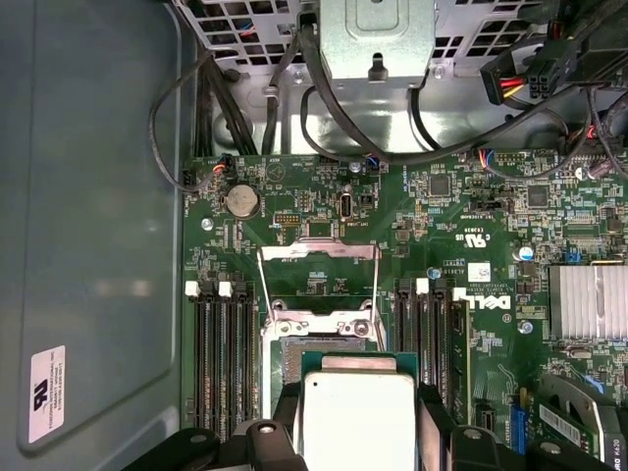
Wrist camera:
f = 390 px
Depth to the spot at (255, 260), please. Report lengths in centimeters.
24.6 centimeters
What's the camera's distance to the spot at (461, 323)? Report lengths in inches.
8.3 inches
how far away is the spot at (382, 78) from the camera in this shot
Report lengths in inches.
6.6 inches
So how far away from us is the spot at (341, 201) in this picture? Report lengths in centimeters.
23.4 centimeters
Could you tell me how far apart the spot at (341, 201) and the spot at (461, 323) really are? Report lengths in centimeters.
9.6 centimeters
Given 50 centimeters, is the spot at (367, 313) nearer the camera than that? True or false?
true
